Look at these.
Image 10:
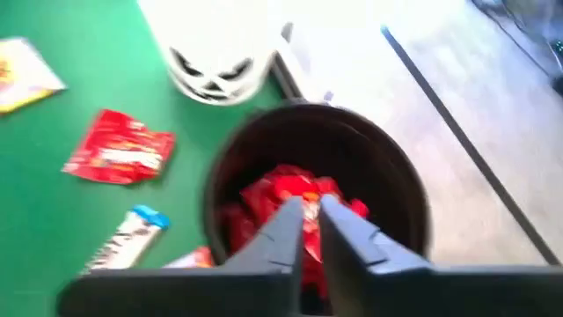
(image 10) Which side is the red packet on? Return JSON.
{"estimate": "left"}

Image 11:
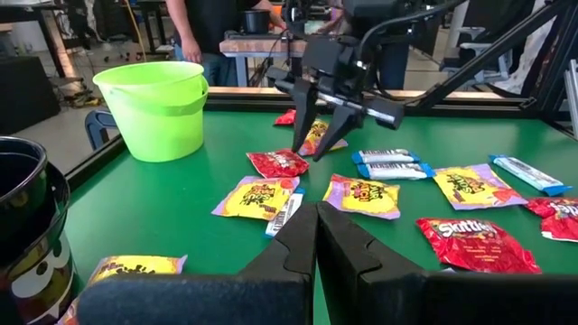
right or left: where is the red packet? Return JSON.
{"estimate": "right"}

